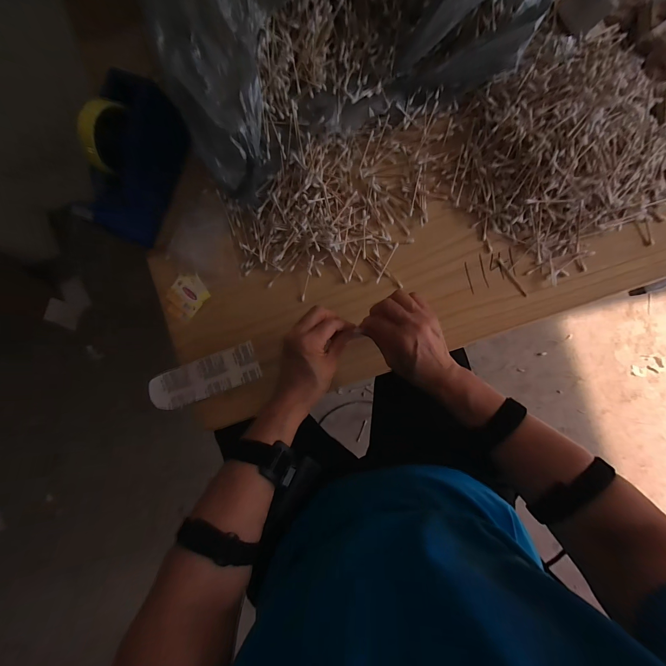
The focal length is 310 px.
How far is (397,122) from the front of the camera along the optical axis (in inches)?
17.93

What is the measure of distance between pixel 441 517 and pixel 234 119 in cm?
47.4

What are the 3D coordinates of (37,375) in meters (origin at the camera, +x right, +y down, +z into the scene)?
(-1.025, 0.147, 1.066)

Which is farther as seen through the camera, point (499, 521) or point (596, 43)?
point (596, 43)

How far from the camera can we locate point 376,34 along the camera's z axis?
435 mm

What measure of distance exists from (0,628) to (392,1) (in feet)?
6.534

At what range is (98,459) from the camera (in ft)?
3.740

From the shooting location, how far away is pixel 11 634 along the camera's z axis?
105.4 cm

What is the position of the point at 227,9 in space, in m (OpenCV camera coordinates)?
(-0.113, -0.344, 0.328)

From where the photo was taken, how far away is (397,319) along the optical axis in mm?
336

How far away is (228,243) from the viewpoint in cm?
47.5

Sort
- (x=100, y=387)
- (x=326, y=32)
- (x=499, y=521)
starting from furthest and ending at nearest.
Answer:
(x=100, y=387)
(x=326, y=32)
(x=499, y=521)

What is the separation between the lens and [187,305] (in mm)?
476

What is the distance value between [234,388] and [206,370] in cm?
5.2

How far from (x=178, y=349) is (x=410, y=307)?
0.357 m

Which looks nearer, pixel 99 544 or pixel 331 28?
pixel 331 28

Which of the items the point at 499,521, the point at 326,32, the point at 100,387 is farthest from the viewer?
the point at 100,387

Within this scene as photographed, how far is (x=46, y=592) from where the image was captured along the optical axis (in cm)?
108.7

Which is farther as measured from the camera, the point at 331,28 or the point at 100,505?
the point at 100,505

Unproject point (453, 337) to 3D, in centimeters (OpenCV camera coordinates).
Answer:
(17.8, 0.7, 45.4)

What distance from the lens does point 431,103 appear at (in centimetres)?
44.5

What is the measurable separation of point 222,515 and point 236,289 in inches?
12.14

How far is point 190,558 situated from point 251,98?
460 mm
